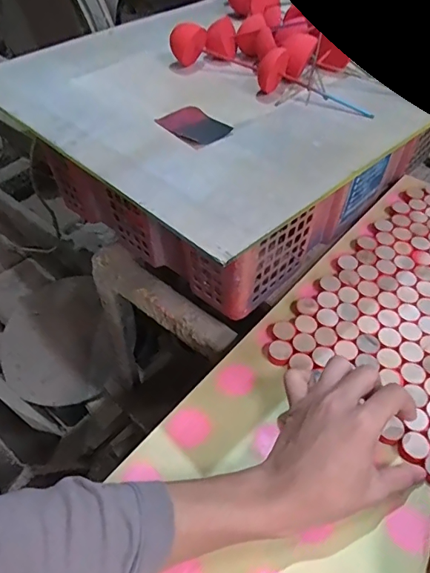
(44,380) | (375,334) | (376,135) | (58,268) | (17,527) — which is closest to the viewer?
(17,527)

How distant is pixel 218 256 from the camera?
0.286 m

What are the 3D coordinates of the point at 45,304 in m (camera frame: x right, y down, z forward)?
(-0.402, 0.042, 1.095)

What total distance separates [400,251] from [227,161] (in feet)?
0.857

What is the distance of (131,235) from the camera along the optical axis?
1.726 feet

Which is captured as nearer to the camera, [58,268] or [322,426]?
[322,426]

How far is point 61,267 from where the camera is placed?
132.4cm

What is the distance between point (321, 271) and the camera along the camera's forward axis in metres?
0.511

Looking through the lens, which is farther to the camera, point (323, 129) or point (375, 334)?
point (375, 334)

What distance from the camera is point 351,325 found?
45.3 cm

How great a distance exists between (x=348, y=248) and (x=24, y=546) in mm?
421

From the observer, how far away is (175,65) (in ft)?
1.599

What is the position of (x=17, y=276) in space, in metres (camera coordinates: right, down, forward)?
(-0.527, -0.026, 1.232)

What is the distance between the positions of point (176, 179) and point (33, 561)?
0.263 m

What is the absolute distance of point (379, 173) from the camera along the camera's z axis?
530mm

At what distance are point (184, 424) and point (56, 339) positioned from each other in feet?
2.414

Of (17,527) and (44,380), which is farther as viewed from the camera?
(44,380)

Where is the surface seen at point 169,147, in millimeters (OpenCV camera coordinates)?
(-37, -112, 374)

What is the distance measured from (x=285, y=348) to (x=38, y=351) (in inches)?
30.92

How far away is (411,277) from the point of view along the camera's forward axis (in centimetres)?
49.4

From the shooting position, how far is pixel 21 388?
105.1 centimetres

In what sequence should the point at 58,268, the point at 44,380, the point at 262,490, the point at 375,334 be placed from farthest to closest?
1. the point at 58,268
2. the point at 44,380
3. the point at 375,334
4. the point at 262,490

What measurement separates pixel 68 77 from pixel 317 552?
18.92 inches
